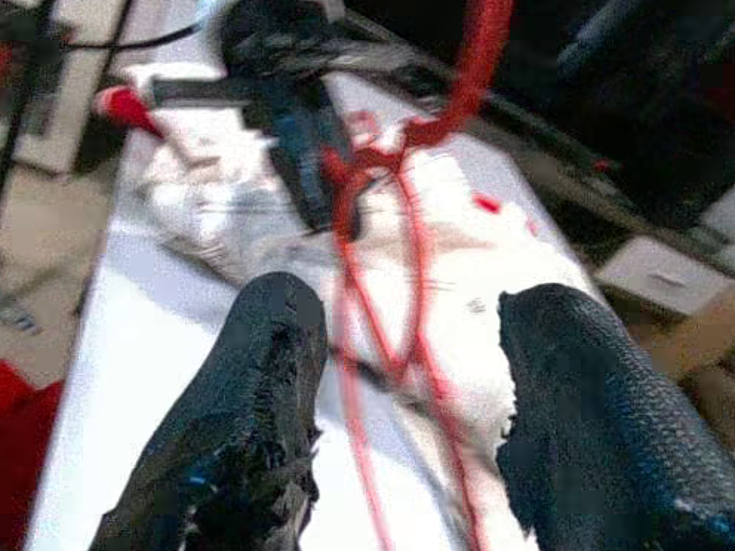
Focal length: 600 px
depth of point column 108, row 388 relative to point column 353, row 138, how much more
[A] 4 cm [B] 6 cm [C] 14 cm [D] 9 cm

[D] 9 cm

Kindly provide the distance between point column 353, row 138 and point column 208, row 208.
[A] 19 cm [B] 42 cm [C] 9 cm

[A] 19 cm

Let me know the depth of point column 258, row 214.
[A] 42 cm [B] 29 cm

[A] 42 cm

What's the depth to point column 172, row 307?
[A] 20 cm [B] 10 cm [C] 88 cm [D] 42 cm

[D] 42 cm

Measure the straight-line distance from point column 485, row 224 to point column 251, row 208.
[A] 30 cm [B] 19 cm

[B] 19 cm

